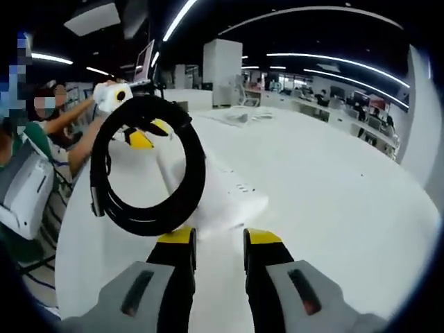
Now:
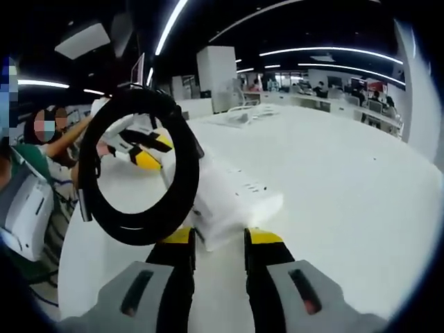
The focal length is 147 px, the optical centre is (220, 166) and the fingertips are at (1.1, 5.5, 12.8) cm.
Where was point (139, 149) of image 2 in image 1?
[134, 129]
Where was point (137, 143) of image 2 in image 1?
[135, 126]
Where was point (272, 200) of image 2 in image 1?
[258, 201]
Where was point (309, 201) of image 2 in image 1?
[292, 205]
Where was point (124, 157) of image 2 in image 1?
[119, 138]
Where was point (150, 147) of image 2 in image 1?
[145, 130]
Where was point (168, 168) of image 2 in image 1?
[173, 167]
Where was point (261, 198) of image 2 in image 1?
[249, 198]
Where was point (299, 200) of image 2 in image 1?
[284, 203]
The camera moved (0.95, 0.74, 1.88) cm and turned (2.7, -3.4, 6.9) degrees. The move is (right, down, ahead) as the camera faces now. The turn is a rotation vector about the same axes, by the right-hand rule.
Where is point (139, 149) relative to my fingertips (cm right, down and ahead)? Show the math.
Same point in image 1: (134, 129)
Lens distortion: too large to triangulate
Depth ≈ 24.3 cm
Right of the camera ≈ -15.1 cm
Down from the camera ≈ -3.2 cm
From the fingertips = (right, down, depth) - fingertips = (-15.1, -3.2, 24.3) - (1.1, 5.5, 12.8) = (-16.2, -8.7, 11.5) cm
Is that point where the fingertips would close? no
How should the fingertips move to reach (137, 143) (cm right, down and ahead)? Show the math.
Same point in image 1: (135, 126)
Lens distortion: too large to triangulate
Depth ≈ 28.0 cm
Right of the camera ≈ -17.9 cm
Down from the camera ≈ -5.0 cm
From the fingertips = (right, down, depth) - fingertips = (-17.9, -5.0, 28.0) - (1.1, 5.5, 12.8) = (-19.0, -10.5, 15.2) cm
Is that point where the fingertips would close? no
